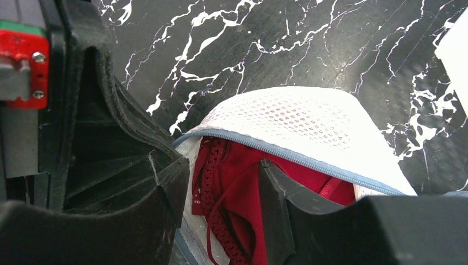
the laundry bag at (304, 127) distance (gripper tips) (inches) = 2
